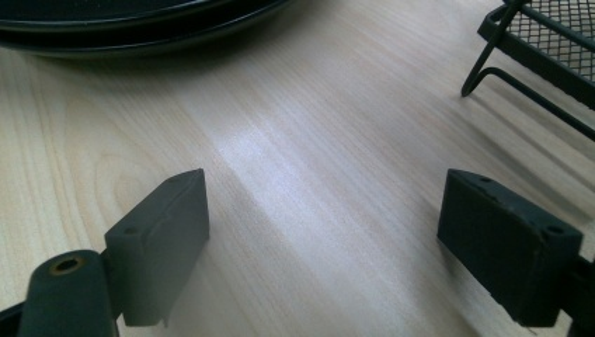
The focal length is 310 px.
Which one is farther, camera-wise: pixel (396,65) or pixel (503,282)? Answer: pixel (396,65)
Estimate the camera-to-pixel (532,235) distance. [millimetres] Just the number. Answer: 60
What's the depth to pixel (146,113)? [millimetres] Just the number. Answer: 127
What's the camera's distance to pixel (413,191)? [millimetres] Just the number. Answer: 108
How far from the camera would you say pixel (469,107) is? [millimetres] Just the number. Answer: 127
